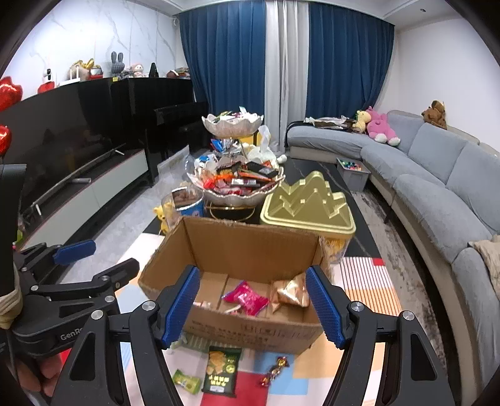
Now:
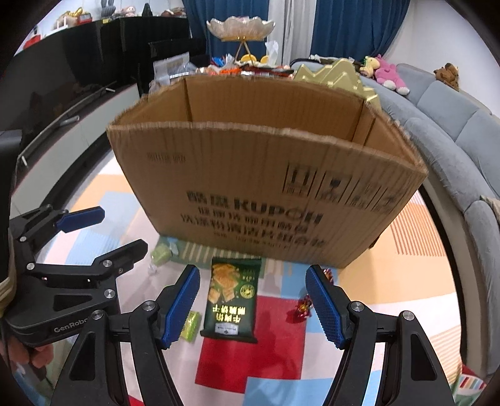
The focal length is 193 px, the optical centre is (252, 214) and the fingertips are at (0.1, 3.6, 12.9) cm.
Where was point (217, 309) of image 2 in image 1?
[212, 377]
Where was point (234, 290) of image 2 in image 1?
[222, 367]
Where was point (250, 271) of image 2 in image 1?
[233, 356]
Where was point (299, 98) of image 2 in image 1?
[268, 240]
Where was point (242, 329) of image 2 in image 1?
[226, 390]
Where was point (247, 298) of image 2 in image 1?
[230, 372]
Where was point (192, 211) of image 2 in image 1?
[195, 326]
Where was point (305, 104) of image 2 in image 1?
[272, 243]
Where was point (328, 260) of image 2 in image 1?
[285, 351]
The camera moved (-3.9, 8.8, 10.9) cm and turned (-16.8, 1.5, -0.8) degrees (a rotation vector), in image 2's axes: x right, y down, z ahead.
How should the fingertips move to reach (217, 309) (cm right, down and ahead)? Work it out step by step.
Match in image 1: (212, 377)
Lens distortion: too large to triangulate
Depth by eye ≈ 16.3 cm
Right of the camera ≈ -3.3 cm
Down from the camera ≈ 8.8 cm
From the fingertips = (right, down, depth) − fingertips = (-3.3, 8.8, 16.3) − (0.1, 3.6, 12.9) = (-3.4, 5.2, 3.4) cm
Between the fingers? no
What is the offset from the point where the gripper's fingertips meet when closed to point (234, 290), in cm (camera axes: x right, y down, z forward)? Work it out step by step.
Match in image 1: (222, 367)
Lens distortion: too large to triangulate
Depth by eye ≈ 17.6 cm
Right of the camera ≈ -1.8 cm
Down from the camera ≈ 7.3 cm
From the fingertips = (right, down, depth) − fingertips = (-1.8, 7.3, 17.6) − (0.1, 3.6, 12.9) = (-1.9, 3.7, 4.7) cm
Between the fingers? no
